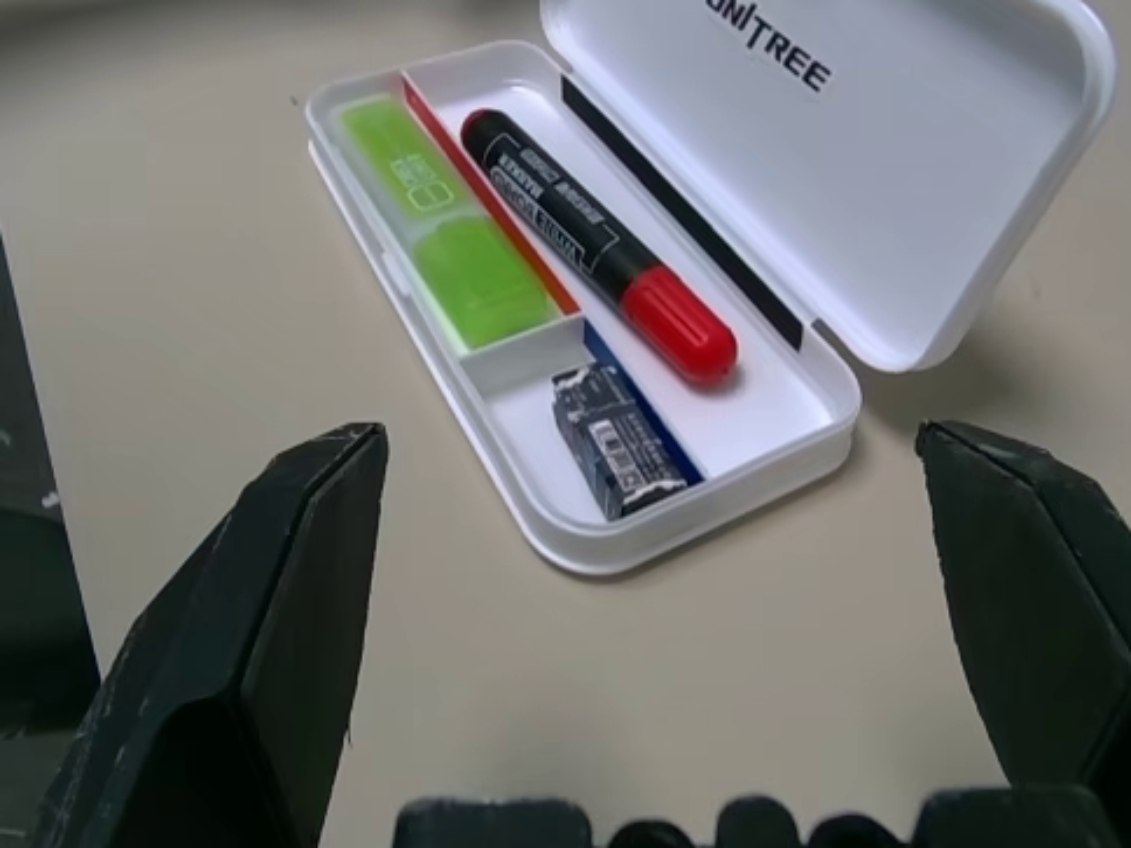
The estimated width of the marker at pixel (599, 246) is 1.7 cm.
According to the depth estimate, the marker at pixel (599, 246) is 24.8 cm from the camera.
